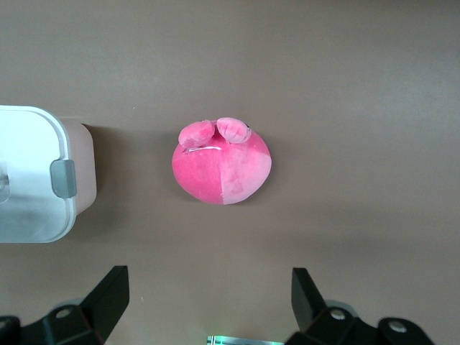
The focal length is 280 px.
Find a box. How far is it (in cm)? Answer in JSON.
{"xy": [36, 144], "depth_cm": 44.9}
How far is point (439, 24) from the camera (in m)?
0.548
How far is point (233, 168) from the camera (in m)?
0.474
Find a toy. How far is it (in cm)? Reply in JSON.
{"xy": [221, 164], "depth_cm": 46.7}
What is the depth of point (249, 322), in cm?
67.2
